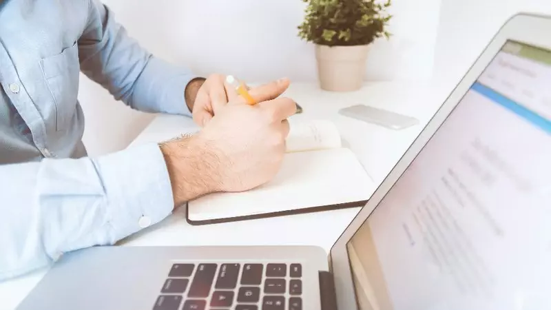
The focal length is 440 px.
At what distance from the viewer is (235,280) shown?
354 mm

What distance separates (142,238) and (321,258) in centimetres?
19

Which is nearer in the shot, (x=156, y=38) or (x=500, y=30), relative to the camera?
(x=500, y=30)

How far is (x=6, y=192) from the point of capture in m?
0.42

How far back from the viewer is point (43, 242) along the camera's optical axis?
41 centimetres

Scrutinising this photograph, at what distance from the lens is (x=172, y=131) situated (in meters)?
0.78

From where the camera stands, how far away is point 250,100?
562mm

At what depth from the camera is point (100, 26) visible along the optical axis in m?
0.85

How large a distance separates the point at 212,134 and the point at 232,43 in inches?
24.5

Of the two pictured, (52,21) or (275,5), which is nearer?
(52,21)

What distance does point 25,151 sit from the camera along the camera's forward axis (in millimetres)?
670

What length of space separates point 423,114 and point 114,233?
0.59m

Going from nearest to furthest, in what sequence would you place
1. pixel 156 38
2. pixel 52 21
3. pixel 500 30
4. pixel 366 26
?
1. pixel 500 30
2. pixel 52 21
3. pixel 366 26
4. pixel 156 38

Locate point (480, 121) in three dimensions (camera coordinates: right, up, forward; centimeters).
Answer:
(14, 2, 29)

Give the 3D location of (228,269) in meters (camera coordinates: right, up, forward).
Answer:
(-0.04, -0.10, 0.37)

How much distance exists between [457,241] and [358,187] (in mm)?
255

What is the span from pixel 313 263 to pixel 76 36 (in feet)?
2.01

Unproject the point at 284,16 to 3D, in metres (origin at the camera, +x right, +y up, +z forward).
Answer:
(0.02, 0.34, 1.07)

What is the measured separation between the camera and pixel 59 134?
2.51ft

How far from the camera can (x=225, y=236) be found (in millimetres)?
446

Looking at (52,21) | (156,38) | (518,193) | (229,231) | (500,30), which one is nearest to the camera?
(518,193)

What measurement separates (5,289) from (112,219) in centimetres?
11

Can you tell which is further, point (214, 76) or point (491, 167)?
point (214, 76)
